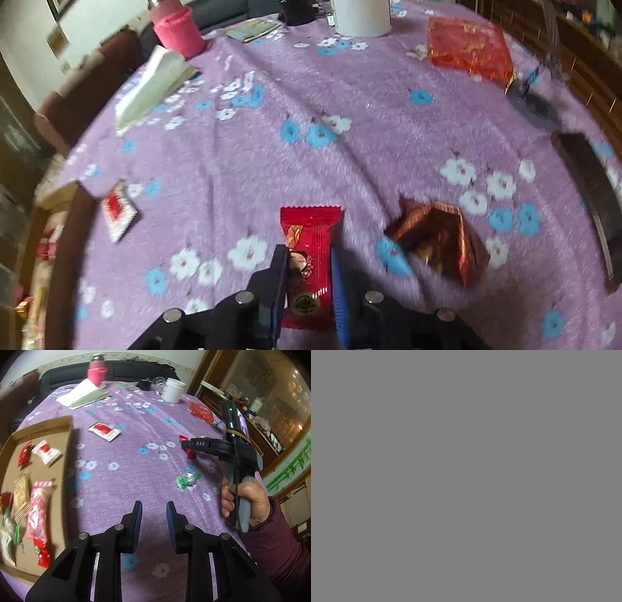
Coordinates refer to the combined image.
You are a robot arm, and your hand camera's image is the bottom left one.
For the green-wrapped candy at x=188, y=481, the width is 2.5 centimeters.
